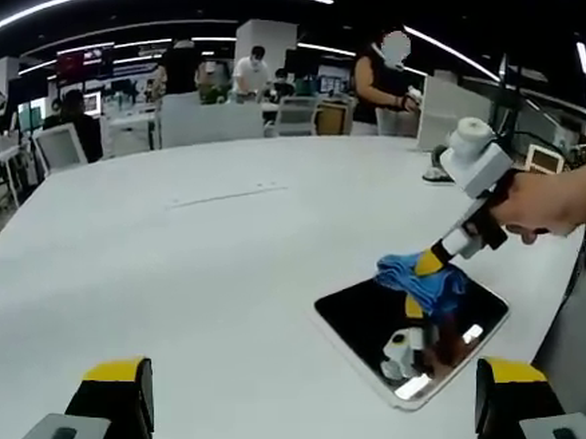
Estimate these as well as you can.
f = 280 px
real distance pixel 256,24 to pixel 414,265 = 522.6 centimetres
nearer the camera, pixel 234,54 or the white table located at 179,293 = the white table located at 179,293
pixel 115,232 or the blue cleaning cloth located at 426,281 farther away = pixel 115,232
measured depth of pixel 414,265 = 33.9 centimetres
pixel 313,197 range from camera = 63.3 centimetres
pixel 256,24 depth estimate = 412.0 centimetres
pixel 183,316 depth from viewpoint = 29.7 centimetres
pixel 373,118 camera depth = 161.8 centimetres
